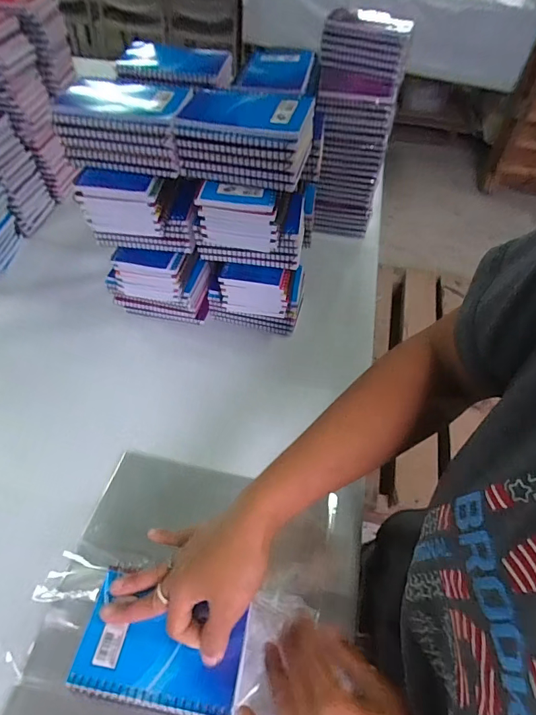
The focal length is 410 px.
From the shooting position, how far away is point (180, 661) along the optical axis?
0.33 metres

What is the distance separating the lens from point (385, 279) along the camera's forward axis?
161.4 cm

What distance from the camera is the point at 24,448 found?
1.640ft

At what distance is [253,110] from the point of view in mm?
451

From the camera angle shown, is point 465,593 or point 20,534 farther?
point 20,534

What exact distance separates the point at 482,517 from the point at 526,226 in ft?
8.44

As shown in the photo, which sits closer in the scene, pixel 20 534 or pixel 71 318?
pixel 20 534

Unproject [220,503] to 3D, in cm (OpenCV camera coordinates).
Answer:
(-5.4, 16.6, 46.3)

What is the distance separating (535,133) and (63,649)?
274.0 cm

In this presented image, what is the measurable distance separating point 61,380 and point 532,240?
540 mm

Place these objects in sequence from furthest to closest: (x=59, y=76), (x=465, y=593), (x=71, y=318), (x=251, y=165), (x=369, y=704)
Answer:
(x=59, y=76), (x=71, y=318), (x=251, y=165), (x=369, y=704), (x=465, y=593)

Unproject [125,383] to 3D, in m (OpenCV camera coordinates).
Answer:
(-0.191, 0.035, 0.547)

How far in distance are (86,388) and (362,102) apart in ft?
1.85

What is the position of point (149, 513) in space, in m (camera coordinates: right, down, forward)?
(-0.131, 0.173, 0.450)

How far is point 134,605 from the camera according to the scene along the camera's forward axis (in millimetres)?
339

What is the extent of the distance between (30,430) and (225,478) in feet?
0.84

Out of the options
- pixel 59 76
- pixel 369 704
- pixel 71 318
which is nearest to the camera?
pixel 369 704

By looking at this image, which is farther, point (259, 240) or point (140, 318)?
point (140, 318)

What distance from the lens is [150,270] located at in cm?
53.9

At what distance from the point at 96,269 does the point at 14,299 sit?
13.1 cm

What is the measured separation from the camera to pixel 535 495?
194 mm

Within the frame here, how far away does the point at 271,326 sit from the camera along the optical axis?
0.61 meters

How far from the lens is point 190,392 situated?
0.54 m
